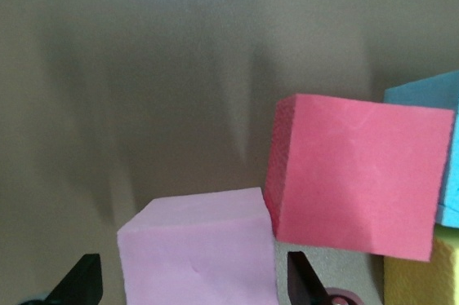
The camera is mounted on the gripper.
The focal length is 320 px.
Could you estimate how far the pale pink foam cube at x=196, y=252 is from the fingertips of the gripper? -> 43mm.
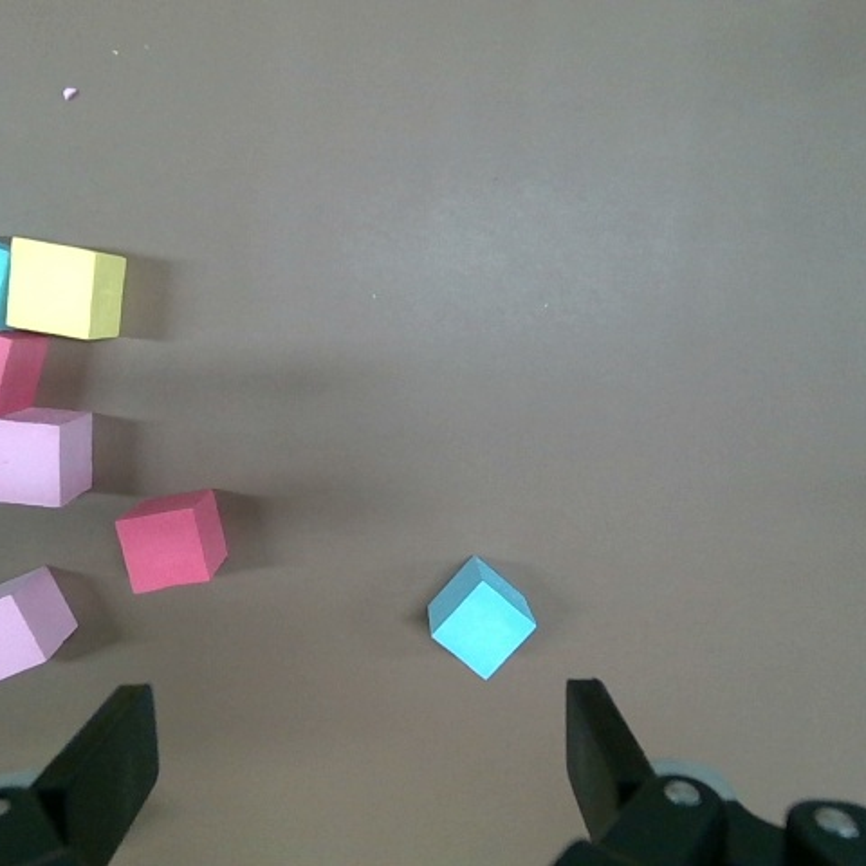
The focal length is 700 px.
Could you estimate how far the pink block at x=174, y=542 is from the fingertips of the gripper? -> 396mm.
